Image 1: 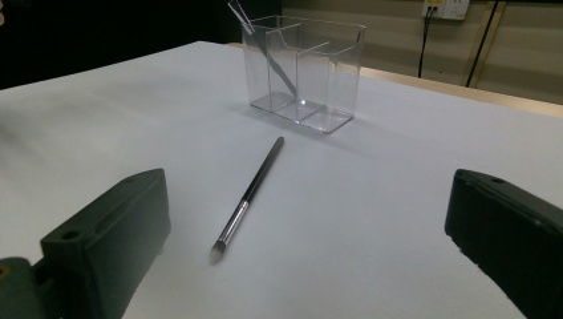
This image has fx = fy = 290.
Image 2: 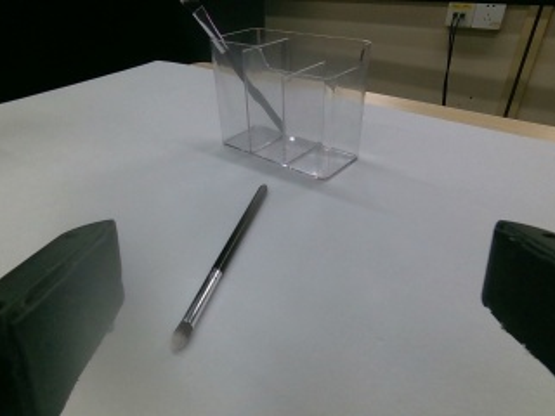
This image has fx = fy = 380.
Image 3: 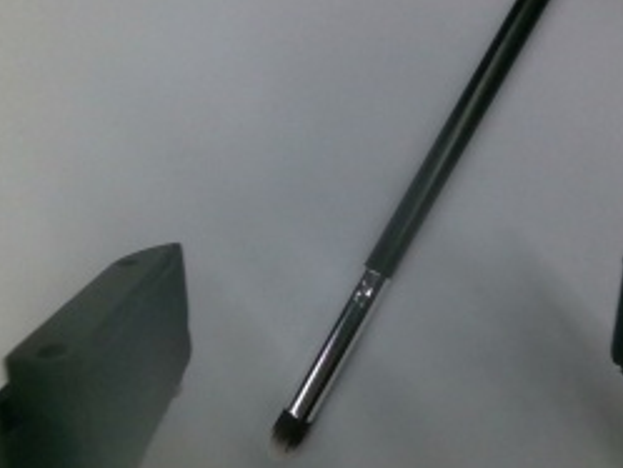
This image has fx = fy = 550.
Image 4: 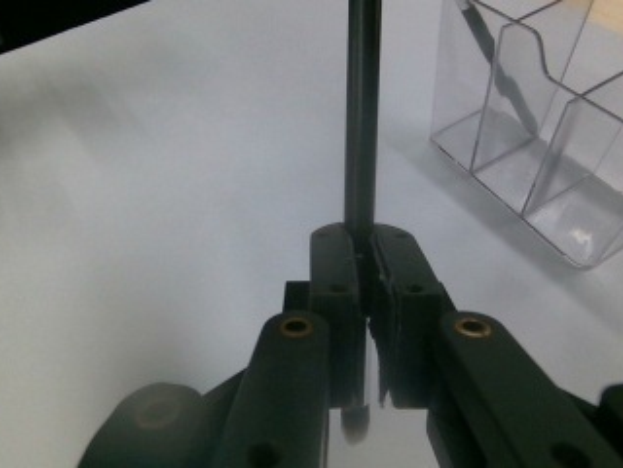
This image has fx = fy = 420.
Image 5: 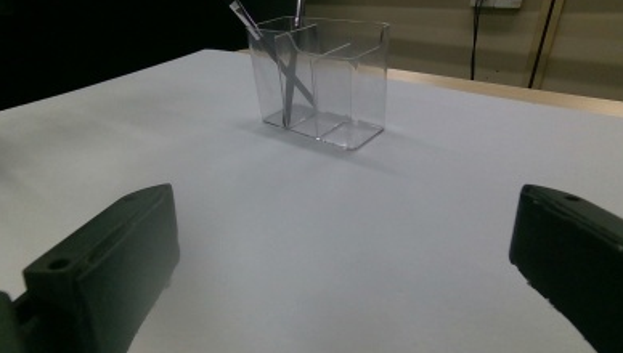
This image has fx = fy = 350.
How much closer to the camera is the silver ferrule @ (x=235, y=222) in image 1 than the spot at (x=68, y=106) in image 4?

6.2 in

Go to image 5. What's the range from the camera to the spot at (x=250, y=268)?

around 8.4 in

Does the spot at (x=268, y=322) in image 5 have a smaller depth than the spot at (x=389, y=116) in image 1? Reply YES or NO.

YES

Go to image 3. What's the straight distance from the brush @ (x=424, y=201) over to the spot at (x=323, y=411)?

around 2.3 in

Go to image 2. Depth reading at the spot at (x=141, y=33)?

around 41.0 in

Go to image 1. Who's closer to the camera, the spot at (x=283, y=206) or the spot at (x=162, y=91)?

the spot at (x=283, y=206)

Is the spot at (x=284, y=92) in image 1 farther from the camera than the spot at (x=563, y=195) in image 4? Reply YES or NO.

YES

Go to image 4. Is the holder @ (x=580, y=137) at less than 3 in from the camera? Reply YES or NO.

NO

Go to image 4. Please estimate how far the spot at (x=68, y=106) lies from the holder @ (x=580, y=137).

around 15.0 in

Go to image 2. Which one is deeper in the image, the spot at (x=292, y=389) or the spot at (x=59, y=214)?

the spot at (x=59, y=214)

